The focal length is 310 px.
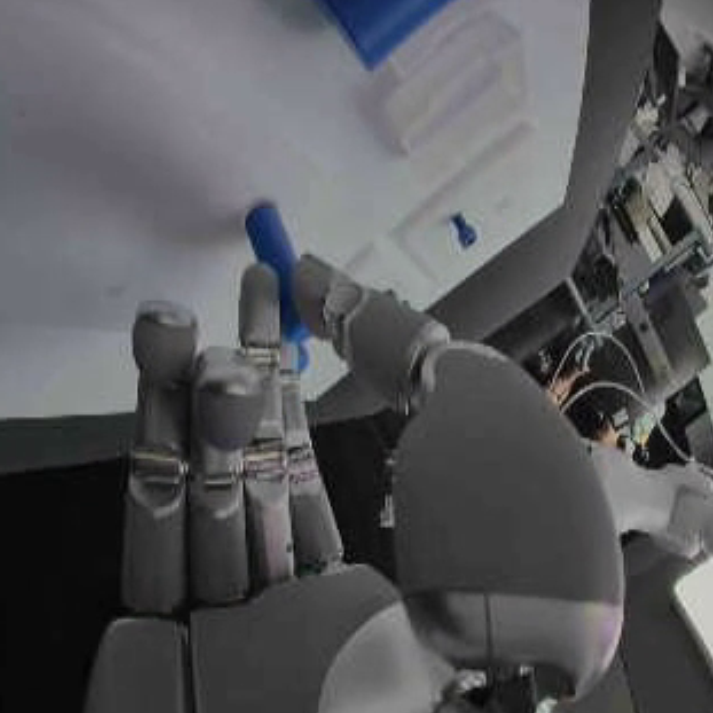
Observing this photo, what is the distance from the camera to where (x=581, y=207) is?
32.5 centimetres

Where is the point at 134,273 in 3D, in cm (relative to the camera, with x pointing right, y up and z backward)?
(-10.4, 3.3, -12.1)

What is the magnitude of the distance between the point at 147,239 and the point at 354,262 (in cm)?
13.7

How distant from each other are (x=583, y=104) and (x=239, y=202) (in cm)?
25.3

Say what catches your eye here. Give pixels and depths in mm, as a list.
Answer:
- peg (273, 260): 118 mm

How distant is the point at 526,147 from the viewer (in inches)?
7.36

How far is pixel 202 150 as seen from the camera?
0.10 meters

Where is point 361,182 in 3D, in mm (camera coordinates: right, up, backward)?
(3, 76, -159)

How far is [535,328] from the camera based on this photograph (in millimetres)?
1321

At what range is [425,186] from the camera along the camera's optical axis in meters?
0.18

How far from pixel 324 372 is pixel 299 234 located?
0.22 metres

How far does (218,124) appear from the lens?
0.10 meters

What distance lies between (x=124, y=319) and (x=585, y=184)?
1.421ft

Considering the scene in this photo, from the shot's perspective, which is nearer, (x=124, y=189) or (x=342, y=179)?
(x=124, y=189)

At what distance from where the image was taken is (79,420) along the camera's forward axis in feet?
0.61

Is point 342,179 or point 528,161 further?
point 528,161

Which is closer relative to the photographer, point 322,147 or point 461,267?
point 322,147

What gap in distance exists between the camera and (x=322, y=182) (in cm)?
14.6
